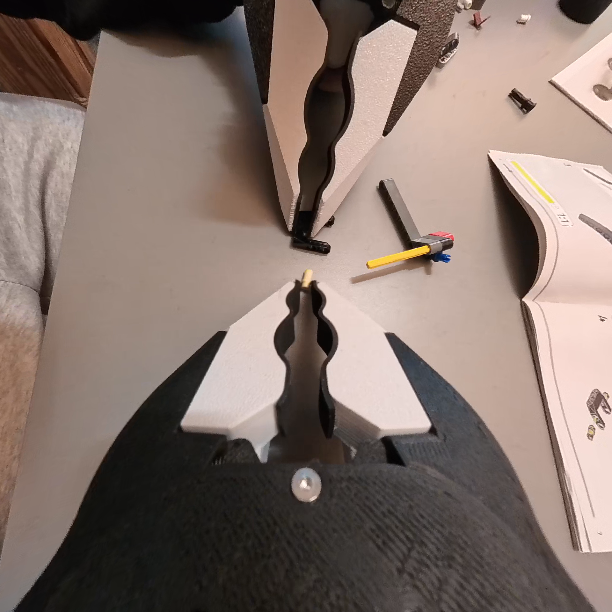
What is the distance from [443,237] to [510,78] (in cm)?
20.8

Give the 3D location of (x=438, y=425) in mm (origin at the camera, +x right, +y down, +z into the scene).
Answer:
(33, 30, 64)

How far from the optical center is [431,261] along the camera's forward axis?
0.173 meters

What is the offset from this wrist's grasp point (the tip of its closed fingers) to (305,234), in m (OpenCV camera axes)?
(-0.001, -0.031, 0.008)

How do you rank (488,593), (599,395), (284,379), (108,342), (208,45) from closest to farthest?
1. (488,593)
2. (284,379)
3. (108,342)
4. (599,395)
5. (208,45)

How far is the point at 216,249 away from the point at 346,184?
0.279 feet

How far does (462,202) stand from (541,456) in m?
0.168

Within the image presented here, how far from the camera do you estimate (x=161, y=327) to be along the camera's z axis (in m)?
0.141

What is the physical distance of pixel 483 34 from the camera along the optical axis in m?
0.248

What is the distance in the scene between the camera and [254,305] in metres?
0.150

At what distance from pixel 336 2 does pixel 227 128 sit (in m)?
0.094

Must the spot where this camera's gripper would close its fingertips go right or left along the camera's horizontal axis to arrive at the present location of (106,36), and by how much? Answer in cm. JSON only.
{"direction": "left", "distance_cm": 14.8}

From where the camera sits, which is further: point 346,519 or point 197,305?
point 197,305

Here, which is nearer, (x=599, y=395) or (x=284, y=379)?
(x=284, y=379)

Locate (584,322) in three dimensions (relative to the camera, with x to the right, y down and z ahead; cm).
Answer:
(18.0, 1.1, 16.6)

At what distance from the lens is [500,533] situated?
1.73 inches

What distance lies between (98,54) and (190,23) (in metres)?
0.072

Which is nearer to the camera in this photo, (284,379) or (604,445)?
(284,379)

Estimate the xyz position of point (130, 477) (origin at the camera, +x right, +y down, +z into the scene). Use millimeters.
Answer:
(-37, 36, 54)

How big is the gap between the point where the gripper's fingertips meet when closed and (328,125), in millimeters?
130

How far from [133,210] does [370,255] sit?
151 mm

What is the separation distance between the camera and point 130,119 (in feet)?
0.571

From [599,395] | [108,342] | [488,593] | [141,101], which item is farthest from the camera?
[141,101]

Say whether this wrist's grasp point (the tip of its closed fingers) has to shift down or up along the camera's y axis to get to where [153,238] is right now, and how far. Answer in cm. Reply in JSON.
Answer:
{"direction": "up", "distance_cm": 2.6}

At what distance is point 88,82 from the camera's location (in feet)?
2.173

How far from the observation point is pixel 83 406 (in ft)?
0.413

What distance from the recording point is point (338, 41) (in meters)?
0.136
